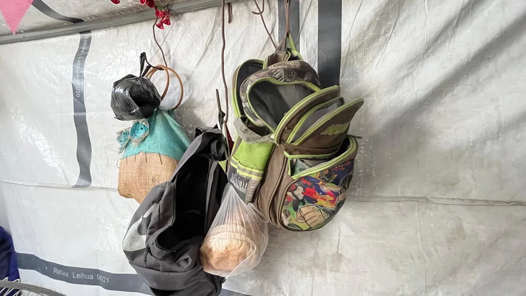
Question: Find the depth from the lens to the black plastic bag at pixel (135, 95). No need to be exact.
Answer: Approx. 101cm

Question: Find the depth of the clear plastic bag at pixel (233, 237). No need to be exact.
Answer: Approx. 86cm

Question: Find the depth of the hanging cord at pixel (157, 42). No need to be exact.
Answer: Approx. 116cm

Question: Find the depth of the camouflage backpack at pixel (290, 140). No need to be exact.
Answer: Approx. 73cm

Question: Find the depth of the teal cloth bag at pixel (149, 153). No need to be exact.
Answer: Approx. 106cm

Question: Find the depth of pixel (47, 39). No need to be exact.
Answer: Approx. 139cm

